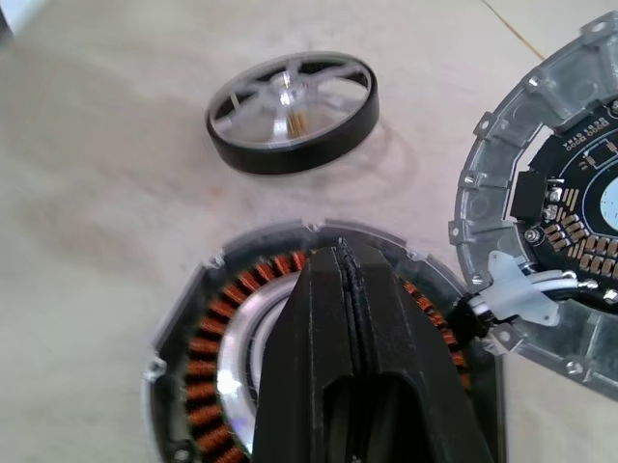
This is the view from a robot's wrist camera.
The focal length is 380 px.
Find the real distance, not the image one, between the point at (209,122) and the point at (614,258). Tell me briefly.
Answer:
Roughly 162 mm in a straight line.
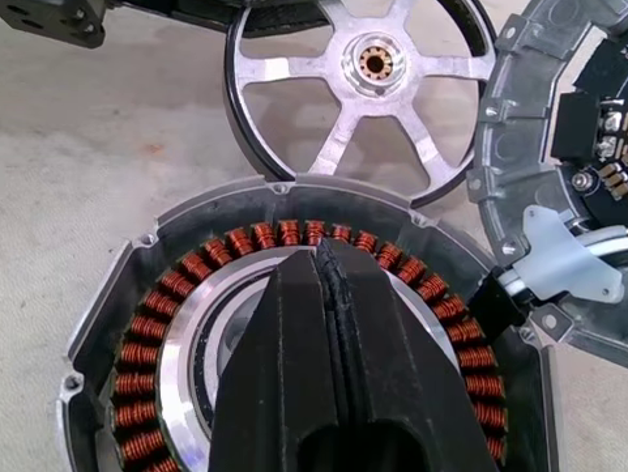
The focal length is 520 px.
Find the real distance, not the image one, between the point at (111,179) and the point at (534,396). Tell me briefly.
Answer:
Roughly 132 mm in a straight line.
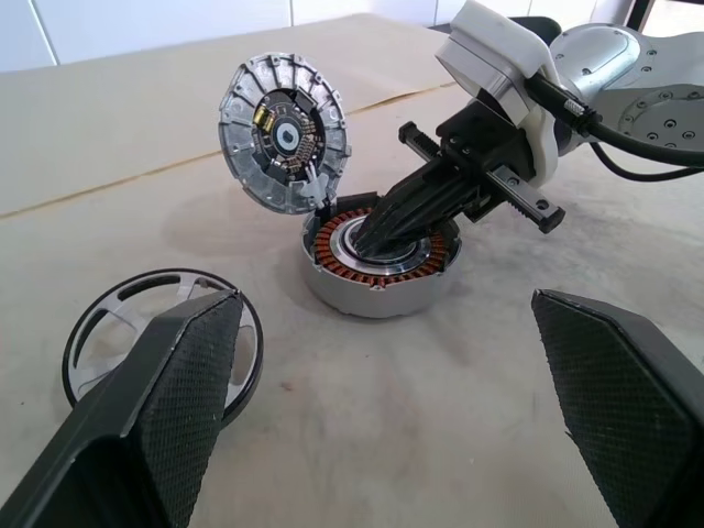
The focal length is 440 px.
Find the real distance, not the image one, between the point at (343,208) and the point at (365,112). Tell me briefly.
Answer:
Roughly 215 mm in a straight line.
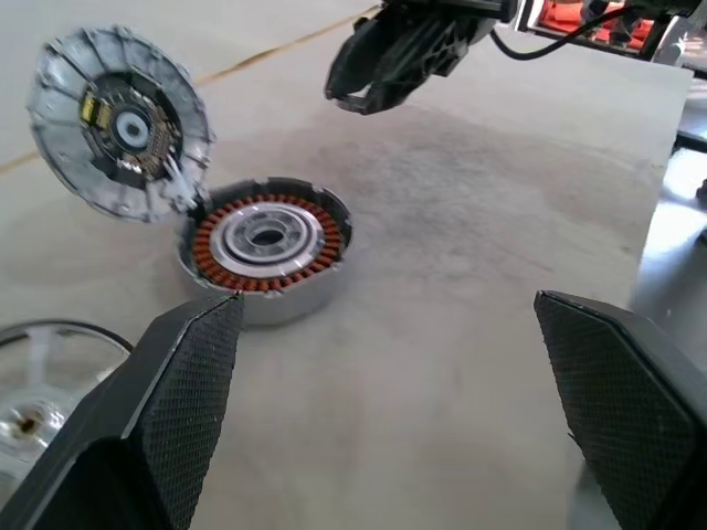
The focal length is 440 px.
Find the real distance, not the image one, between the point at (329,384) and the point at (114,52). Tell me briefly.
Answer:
Roughly 186 mm in a straight line.
